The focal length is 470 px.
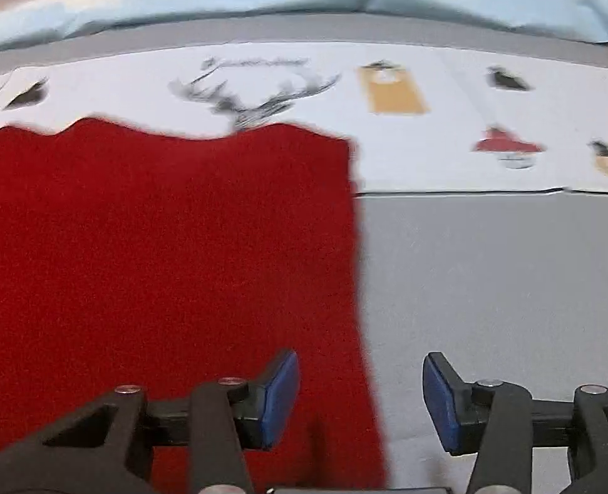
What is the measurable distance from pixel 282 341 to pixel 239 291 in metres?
0.043

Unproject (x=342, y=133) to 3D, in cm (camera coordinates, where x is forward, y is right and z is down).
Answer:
(41.0, 3.3, -10.1)

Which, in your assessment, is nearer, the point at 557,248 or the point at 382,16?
the point at 557,248

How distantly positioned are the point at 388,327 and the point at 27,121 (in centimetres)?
44.1

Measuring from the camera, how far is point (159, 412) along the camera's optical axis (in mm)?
94

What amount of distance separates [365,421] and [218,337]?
9.1 centimetres

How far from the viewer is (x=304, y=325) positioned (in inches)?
10.16

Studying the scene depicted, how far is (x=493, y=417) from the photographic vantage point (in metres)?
0.079

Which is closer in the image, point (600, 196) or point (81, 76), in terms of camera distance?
point (600, 196)

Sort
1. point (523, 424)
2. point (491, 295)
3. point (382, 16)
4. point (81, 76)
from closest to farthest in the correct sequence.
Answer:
1. point (523, 424)
2. point (491, 295)
3. point (81, 76)
4. point (382, 16)

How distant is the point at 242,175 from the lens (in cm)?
34.1

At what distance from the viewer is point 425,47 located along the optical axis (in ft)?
1.825

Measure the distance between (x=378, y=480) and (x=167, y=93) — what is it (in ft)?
1.388

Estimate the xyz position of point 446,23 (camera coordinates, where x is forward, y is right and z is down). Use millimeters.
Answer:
(629, 206, -341)

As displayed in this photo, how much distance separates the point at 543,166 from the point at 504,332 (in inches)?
7.92

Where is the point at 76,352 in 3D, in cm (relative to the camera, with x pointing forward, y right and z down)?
(23.9, -13.0, 5.8)

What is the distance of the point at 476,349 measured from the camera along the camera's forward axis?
252 millimetres

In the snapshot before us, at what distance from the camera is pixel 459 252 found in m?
0.308

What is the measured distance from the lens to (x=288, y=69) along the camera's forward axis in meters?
0.501

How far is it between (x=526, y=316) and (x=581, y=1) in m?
0.744

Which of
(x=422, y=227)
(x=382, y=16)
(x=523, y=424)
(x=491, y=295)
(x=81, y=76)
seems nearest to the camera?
(x=523, y=424)

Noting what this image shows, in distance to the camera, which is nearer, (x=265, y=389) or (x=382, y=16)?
(x=265, y=389)

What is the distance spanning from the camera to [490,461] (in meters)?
0.064
